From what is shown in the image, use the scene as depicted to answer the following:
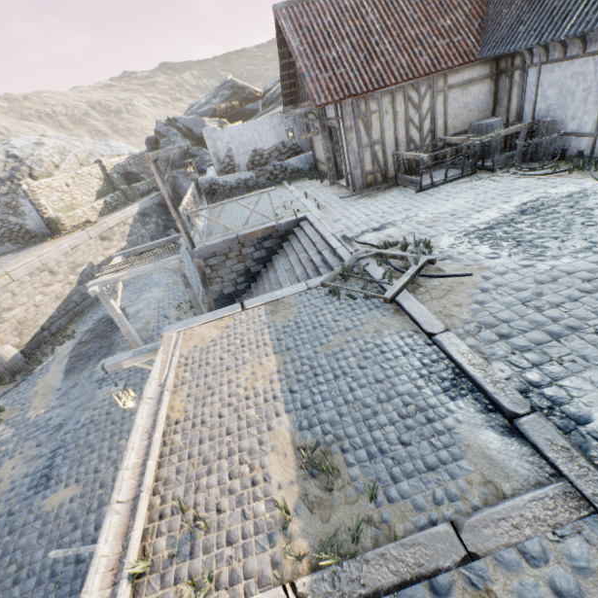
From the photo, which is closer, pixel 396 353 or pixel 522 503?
pixel 522 503

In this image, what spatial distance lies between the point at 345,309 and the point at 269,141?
12937 mm

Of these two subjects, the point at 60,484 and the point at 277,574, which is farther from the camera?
the point at 60,484

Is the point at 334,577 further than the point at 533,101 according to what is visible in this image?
No

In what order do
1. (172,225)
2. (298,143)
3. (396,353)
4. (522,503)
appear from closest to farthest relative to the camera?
1. (522,503)
2. (396,353)
3. (298,143)
4. (172,225)

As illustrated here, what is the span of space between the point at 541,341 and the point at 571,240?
114 inches

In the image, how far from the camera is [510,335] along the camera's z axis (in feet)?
13.3

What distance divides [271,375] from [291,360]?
0.38 m

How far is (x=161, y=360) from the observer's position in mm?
5513

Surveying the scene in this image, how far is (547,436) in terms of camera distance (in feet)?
9.52

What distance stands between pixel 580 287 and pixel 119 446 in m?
10.6

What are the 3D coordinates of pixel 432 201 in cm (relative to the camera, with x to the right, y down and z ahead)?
(372, -272, 864)

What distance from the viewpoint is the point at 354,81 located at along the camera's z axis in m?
9.45

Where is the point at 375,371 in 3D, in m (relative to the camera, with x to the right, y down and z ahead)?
(1.02, 0.97, 4.15)

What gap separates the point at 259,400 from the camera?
4242mm

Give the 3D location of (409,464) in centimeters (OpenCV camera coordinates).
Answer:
(109, 163, 309)

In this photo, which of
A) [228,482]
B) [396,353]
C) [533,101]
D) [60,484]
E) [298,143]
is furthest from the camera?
[298,143]

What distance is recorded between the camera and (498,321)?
4.32 m

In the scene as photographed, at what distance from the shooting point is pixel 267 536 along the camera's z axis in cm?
288

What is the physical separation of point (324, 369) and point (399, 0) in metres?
12.7

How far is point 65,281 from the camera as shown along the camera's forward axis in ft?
52.5

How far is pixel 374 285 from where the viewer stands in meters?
5.89

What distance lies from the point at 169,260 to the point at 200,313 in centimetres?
234
